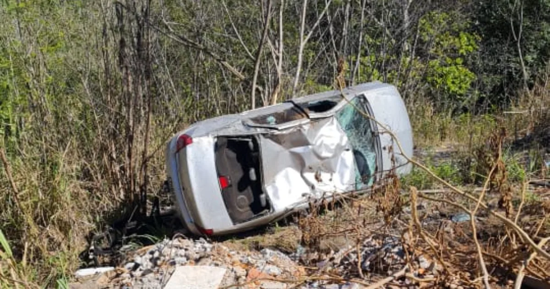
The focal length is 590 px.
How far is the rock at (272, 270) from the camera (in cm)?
496.9
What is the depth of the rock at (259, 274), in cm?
486.7
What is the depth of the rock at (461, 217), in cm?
554.7
